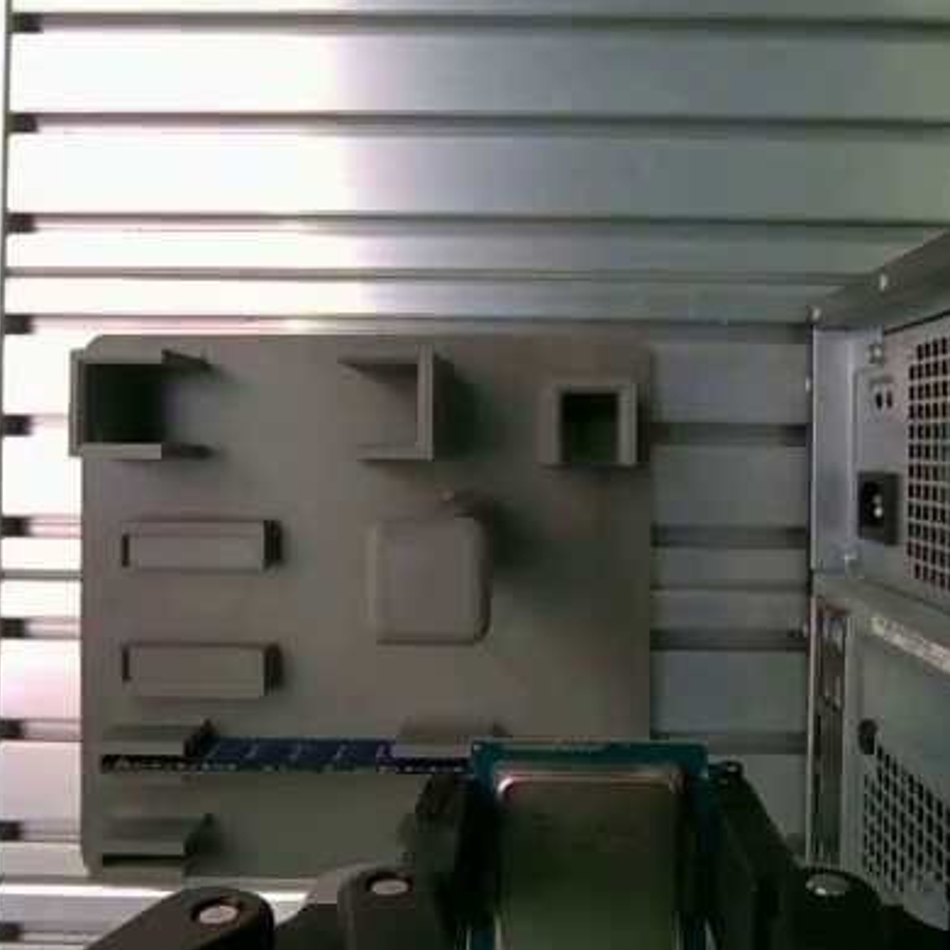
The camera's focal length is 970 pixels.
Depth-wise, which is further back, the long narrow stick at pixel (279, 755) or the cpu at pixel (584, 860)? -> the long narrow stick
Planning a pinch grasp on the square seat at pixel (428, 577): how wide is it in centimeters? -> approx. 2.8 cm
